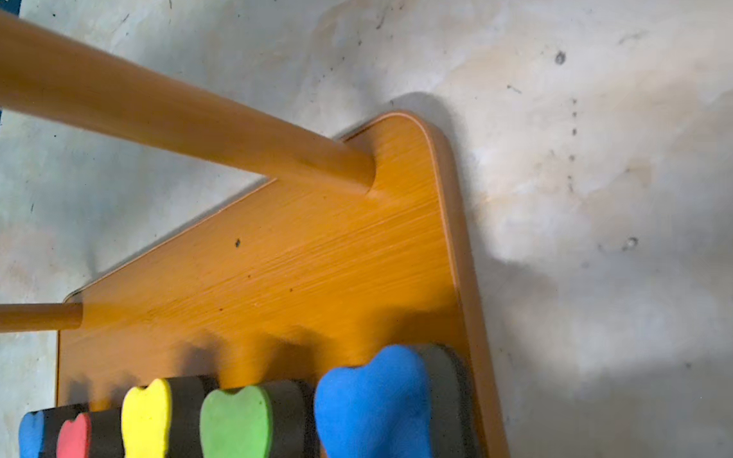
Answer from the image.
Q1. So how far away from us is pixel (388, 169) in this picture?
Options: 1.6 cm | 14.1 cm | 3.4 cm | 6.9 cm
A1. 14.1 cm

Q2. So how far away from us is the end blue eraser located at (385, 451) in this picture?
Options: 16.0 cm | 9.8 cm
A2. 9.8 cm

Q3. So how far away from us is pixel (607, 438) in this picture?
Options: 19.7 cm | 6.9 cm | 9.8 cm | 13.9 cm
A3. 9.8 cm

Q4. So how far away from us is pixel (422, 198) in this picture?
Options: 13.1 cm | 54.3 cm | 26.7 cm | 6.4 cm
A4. 13.1 cm

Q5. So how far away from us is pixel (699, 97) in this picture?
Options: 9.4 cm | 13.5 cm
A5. 9.4 cm

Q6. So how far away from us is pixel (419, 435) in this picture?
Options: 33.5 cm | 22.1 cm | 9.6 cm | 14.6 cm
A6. 9.6 cm

